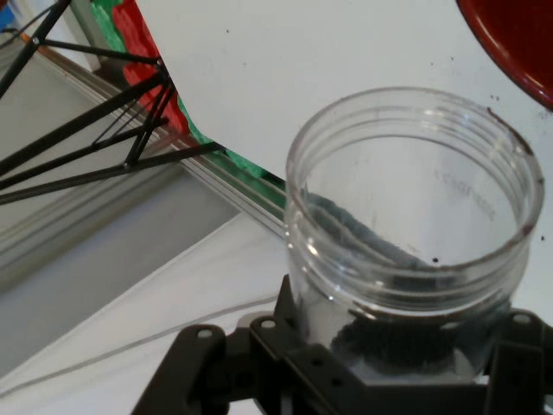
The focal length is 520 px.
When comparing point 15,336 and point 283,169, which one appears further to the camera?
point 15,336

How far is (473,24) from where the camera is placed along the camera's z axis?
21.3 cm

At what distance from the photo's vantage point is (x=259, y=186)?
900 millimetres

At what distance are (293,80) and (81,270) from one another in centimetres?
68.1

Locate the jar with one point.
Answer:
(406, 226)

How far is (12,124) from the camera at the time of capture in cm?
178.1

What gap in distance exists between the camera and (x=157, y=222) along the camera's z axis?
1.042 metres

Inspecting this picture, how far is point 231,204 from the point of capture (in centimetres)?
101.1

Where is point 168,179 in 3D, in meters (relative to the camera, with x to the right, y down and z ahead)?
(-0.237, -0.064, 1.155)

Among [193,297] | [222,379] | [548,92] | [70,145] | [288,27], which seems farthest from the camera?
[70,145]

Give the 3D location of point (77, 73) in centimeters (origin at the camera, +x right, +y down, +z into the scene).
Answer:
(-66.7, -45.4, 176.9)

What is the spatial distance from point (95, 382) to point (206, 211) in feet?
1.218

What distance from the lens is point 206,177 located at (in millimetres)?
1036

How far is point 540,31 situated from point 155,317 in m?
0.734

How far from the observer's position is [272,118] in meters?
0.576

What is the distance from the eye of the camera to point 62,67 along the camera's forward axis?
1.892 meters

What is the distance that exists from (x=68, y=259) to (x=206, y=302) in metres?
0.371

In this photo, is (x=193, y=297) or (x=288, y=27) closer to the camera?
(x=288, y=27)
